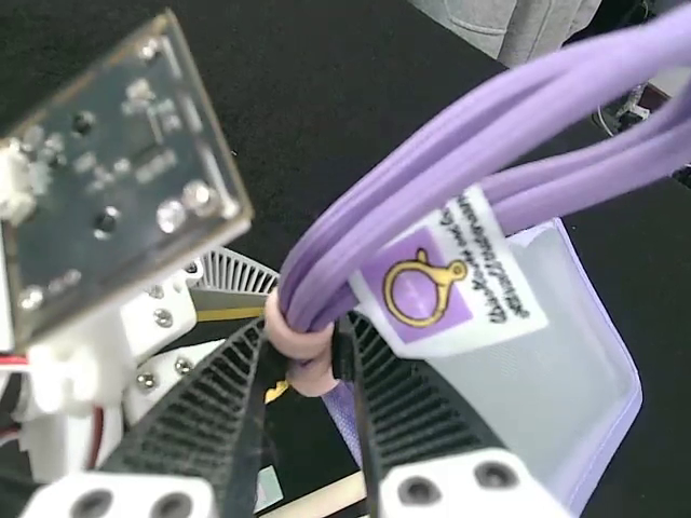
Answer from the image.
Ranking pixel x=310, y=445 and pixel x=146, y=373 by depth, the farther comes out as pixel x=310, y=445.
Pixel x=303, y=221 lies at roughly 12.5 inches from the camera.
From the viewpoint of this photo, pixel x=683, y=362 is 13.2 inches away.
Between pixel x=106, y=286 and pixel x=634, y=426, the object deeper in the scene is pixel x=634, y=426.
